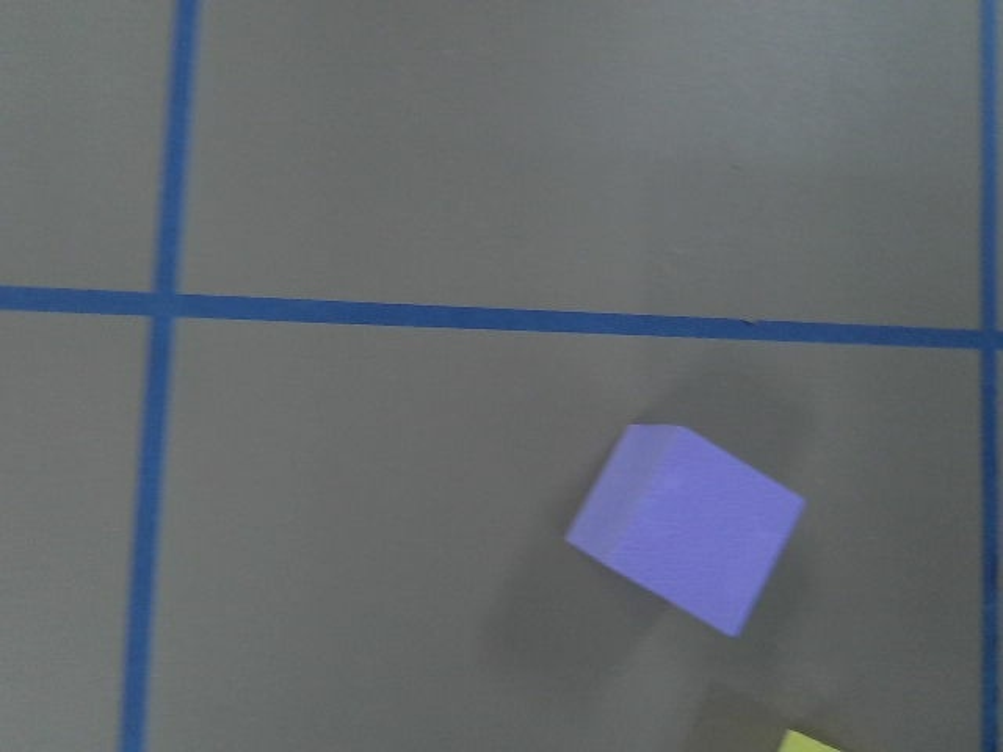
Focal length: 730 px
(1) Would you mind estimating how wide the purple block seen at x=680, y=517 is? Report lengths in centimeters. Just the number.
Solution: 8.0
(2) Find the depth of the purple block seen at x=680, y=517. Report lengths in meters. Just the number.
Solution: 0.276
